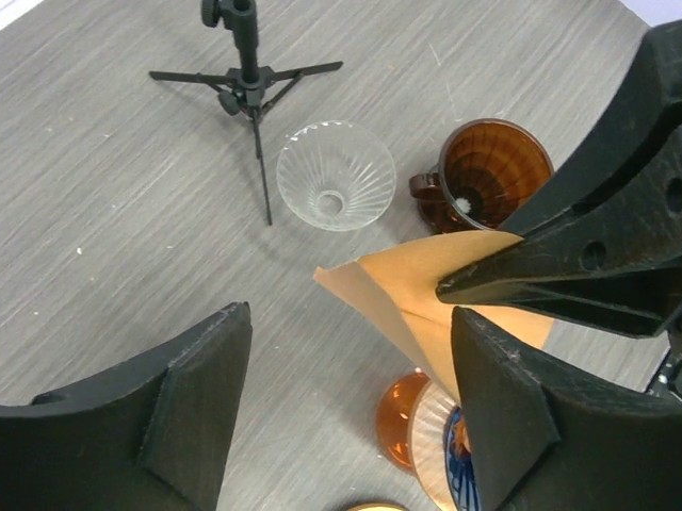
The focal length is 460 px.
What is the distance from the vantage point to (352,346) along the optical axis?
0.42 meters

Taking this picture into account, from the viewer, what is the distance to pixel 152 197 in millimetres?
430

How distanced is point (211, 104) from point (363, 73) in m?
0.16

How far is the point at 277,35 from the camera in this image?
484mm

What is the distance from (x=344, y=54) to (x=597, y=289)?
41.5cm

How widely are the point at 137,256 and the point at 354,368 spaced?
0.22 meters

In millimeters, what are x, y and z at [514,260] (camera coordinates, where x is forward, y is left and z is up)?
(149, -57, -2)

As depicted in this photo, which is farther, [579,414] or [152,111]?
[152,111]

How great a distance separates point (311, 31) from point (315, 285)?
0.896 feet

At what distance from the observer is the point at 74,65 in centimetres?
44.9

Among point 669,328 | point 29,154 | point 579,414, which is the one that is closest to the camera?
point 579,414

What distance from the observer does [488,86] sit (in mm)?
503

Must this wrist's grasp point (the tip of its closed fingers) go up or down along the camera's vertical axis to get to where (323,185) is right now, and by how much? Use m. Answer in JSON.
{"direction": "up", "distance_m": 0.084}

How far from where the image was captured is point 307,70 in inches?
17.44

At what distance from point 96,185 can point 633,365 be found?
54.7cm

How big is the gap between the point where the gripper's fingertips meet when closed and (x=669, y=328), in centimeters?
10.8

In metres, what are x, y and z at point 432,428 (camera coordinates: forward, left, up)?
(0.272, -0.055, -0.104)

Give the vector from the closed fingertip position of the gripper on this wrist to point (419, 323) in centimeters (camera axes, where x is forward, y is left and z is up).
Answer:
(3.9, -3.0, -0.9)

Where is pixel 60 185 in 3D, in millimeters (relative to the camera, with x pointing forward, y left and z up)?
(422, 253, 63)

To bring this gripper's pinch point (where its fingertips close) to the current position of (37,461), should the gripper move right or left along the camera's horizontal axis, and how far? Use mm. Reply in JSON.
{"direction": "left", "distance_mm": 37}

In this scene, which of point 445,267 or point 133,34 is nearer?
point 445,267

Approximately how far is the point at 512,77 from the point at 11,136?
508 mm

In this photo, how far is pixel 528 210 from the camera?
149 millimetres

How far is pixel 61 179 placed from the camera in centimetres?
42.3

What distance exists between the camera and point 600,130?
120 mm

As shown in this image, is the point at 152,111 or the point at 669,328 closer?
the point at 669,328

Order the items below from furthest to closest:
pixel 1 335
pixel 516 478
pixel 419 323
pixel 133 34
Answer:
1. pixel 133 34
2. pixel 1 335
3. pixel 419 323
4. pixel 516 478
